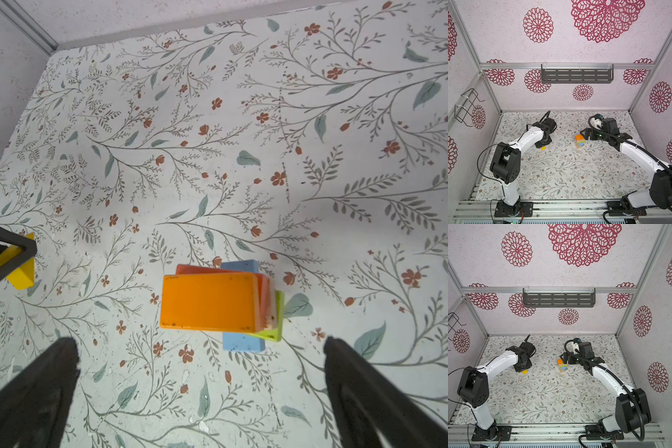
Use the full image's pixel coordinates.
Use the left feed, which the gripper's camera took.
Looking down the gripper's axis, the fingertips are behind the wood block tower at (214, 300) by 2.0 in.
